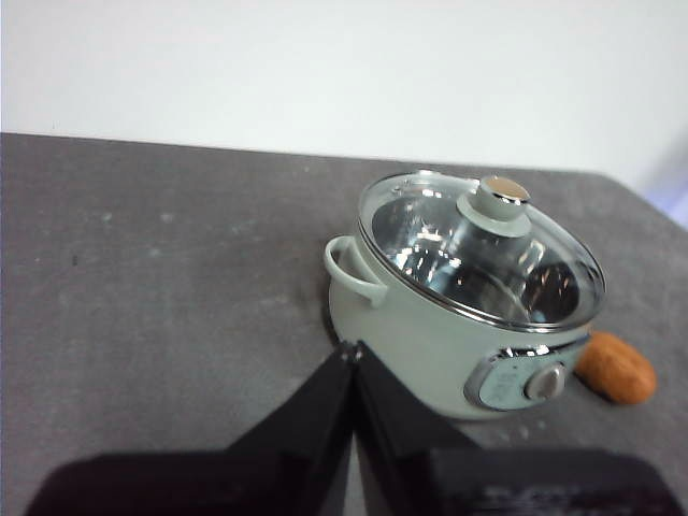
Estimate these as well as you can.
Suppose I mirror this picture across its vertical axis. Would the knob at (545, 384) then appear on the right or left?

Left.

Which half of the picture would contain the part of the pot at (467, 289), right or left, after a flip that keeps the left and right edges where they are?

Right.

Which thirds line would the knob have to cross the centre of the frame to reach: left or right?

Left.

